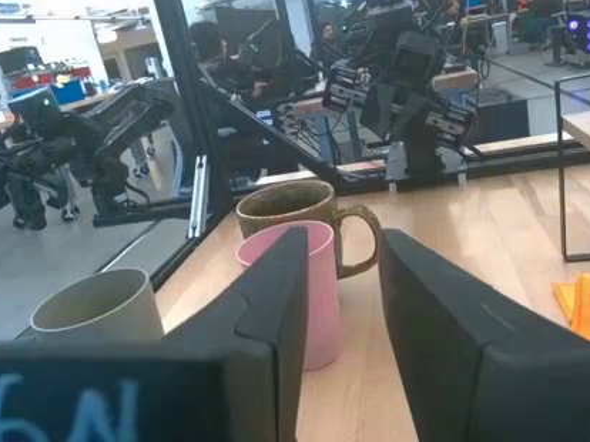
Question: Before grasping the mug at (116,318), what lateral and vertical alignment move is needed, in metres? A rough figure will do.
Answer: left: 0.12 m; down: 0.13 m

Question: How far does the TCP still need to travel forward to reach the level of the pink cup at (324,318), in metres? A rough figure will do.
Answer: approximately 0.22 m

